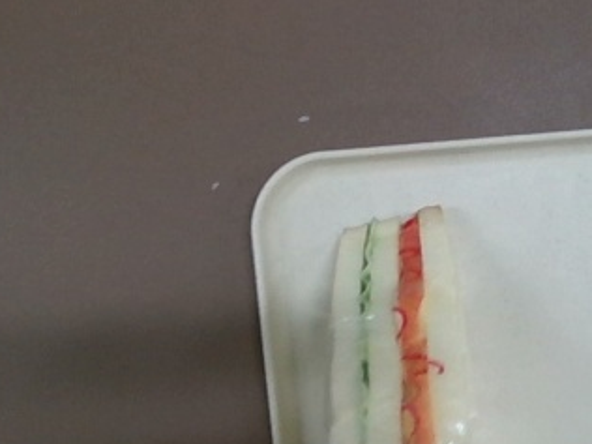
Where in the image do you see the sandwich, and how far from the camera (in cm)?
x=403, y=381, 25.2 centimeters
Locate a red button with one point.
Red button not found.
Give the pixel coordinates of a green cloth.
Not found.
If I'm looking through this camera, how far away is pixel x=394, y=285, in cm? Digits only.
29.5
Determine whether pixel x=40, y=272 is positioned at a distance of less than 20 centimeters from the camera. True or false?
False.
